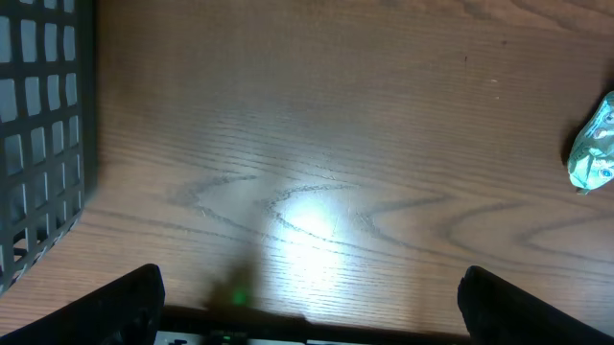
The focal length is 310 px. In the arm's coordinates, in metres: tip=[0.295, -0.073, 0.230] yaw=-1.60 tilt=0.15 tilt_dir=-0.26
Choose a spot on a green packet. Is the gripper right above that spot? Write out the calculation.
Green packet: at (591, 157)
Spot straight below the gripper: (300, 134)
Gap right in the picture ≈ 0.282 m
Gap up in the picture ≈ -0.012 m
Picture right, in the arm's axes = (cos(yaw), sin(yaw)) = (cos(-1.60), sin(-1.60)) = (-0.029, -1.000)
Picture up, in the arm's axes = (-sin(yaw), cos(yaw)) = (1.000, -0.029)
Move = gap right × picture right + gap up × picture up = 0.282 × (-0.029, -1.000) + (-0.012) × (1.000, -0.029) = (-0.020, -0.282) m
Goal = tip + move = (0.295, -0.073) + (-0.020, -0.282) = (0.275, -0.355) m
Distance to move = √((-0.020)² + (-0.282)²) = 0.283 m
Lined up (within 0.02 m)? 0.283 ≥ 0.02, so no
